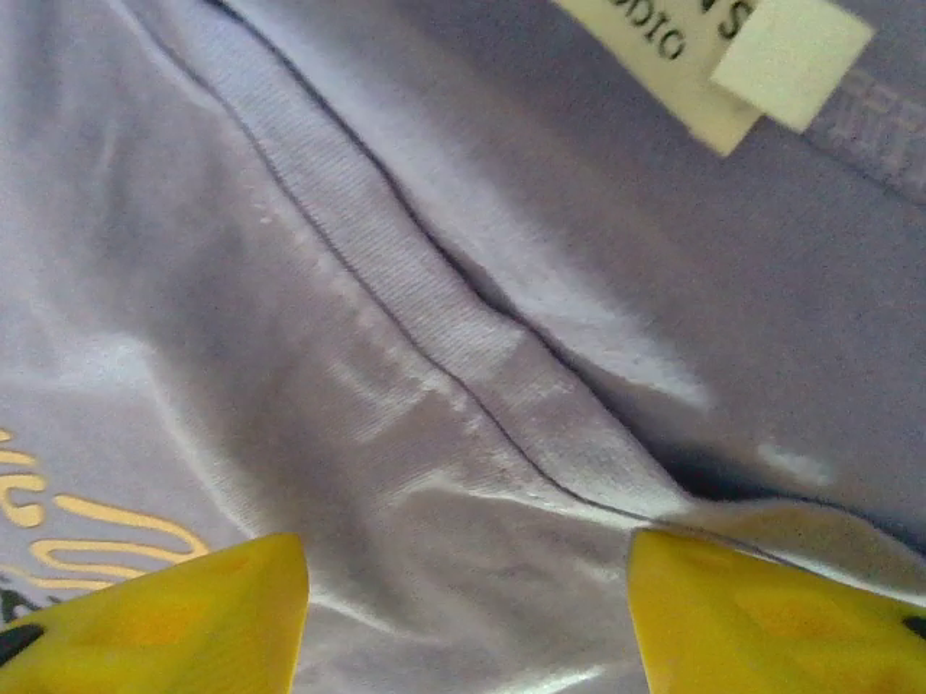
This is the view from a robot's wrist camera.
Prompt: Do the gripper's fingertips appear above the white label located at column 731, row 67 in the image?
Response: no

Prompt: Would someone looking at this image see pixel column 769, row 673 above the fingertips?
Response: no

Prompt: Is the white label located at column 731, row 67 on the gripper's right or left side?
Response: right

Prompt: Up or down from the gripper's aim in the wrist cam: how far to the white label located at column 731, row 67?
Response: up: 7.3 centimetres

